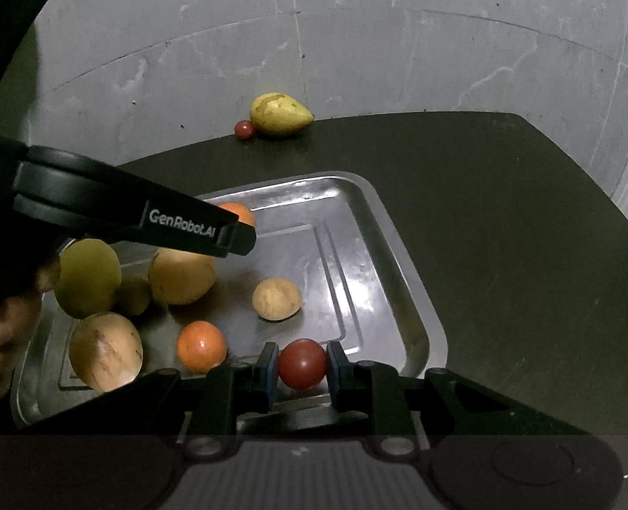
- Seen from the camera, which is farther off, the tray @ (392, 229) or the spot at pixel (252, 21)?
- Comparing how far the tray @ (392, 229) and the spot at pixel (252, 21) are from the camera, the farther is the spot at pixel (252, 21).
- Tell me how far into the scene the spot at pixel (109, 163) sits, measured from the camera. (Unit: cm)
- The depth of the spot at pixel (109, 163) is 36.3 centimetres.
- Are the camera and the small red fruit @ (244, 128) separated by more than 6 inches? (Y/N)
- Y
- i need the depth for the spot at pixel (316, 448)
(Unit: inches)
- The range from the camera to the spot at pixel (316, 448) is 2.0 inches.
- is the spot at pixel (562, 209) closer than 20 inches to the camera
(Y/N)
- Y
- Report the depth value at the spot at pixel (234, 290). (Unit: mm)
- In camera coordinates, the spot at pixel (234, 290) has a depth of 221 millimetres.
